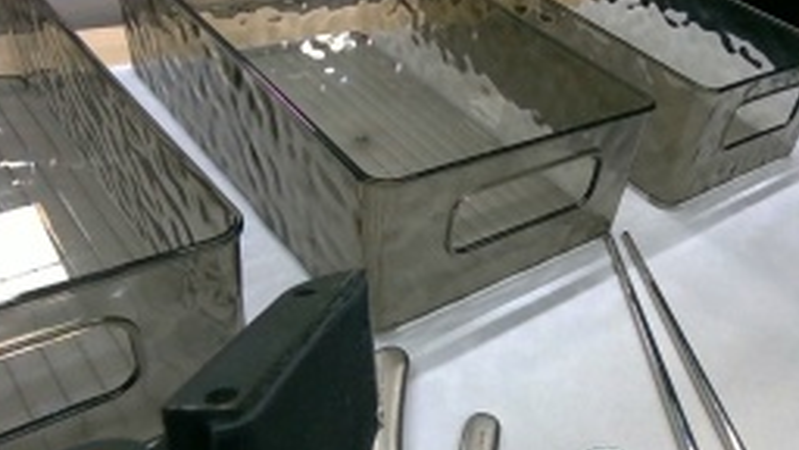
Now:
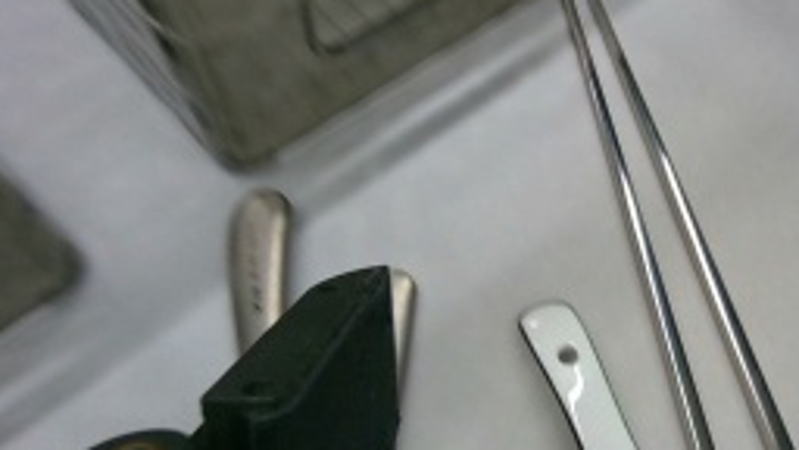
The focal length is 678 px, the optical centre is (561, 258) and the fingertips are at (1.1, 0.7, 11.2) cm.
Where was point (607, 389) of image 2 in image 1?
out of view
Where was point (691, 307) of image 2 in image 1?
out of view
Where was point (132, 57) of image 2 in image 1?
[304, 252]
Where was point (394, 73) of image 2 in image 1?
[489, 282]
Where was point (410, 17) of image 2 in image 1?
[510, 238]
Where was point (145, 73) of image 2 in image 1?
[315, 260]
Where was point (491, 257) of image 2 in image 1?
[558, 412]
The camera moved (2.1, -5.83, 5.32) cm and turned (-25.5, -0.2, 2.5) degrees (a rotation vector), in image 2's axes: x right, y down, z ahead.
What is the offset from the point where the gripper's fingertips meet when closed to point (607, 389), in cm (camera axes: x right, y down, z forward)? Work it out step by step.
In image 1: out of view, so can't triangulate
Estimated depth ≈ 19.0 cm
Right of the camera = (x - centre x) · depth / focal length = (607 - 561) · 19.0 / 678 = 1.3 cm
Down from the camera = (y - centre y) · depth / focal length = (389 - 258) · 19.0 / 678 = 3.7 cm
Offset = (right, down, depth) - fingertips = (1.3, 3.7, 19.0) - (1.1, 0.7, 11.2) = (0.2, 3.0, 7.8) cm
If I closed now, would that point be between the fingertips? no
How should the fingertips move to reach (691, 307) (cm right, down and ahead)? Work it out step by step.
In image 1: out of view, so can't triangulate
Estimated depth ≈ 21.2 cm
Right of the camera = (x - centre x) · depth / focal length = (691 - 561) · 21.2 / 678 = 4.1 cm
Down from the camera = (y - centre y) · depth / focal length = (307 - 258) · 21.2 / 678 = 1.5 cm
Offset = (right, down, depth) - fingertips = (4.1, 1.5, 21.2) - (1.1, 0.7, 11.2) = (3.0, 0.8, 10.0) cm
If I closed now, would that point be between the fingertips? no
